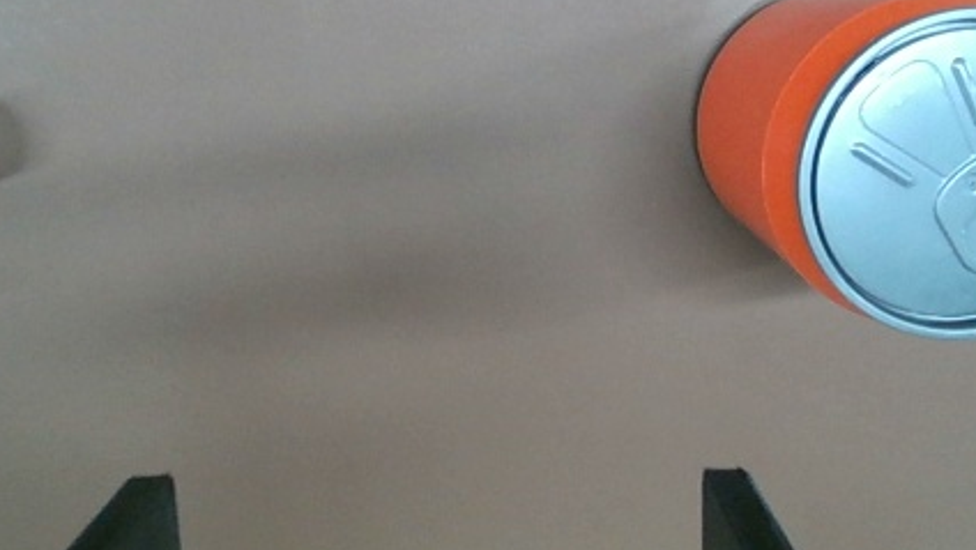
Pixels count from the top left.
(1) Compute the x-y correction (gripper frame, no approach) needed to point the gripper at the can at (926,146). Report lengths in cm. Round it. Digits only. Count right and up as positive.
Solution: +22, +4
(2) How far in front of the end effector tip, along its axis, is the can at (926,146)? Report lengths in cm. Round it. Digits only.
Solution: 27
